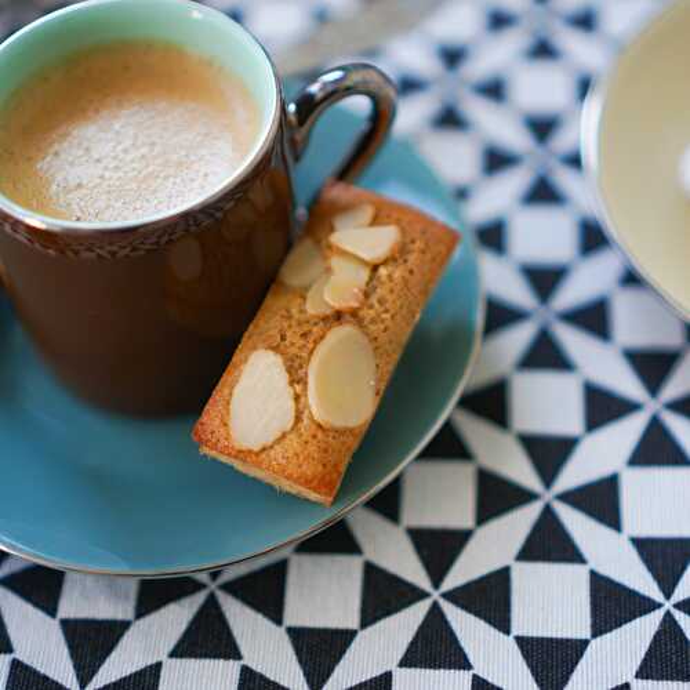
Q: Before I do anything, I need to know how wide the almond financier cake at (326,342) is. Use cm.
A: 3.4 cm
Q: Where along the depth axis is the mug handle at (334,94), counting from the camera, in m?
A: 0.338 m
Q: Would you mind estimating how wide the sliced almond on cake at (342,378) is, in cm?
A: 1.5 cm
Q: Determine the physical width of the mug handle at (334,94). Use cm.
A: 2.9 cm
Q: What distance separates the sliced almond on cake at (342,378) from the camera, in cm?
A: 32.0 cm
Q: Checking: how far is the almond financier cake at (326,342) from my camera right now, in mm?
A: 322 mm
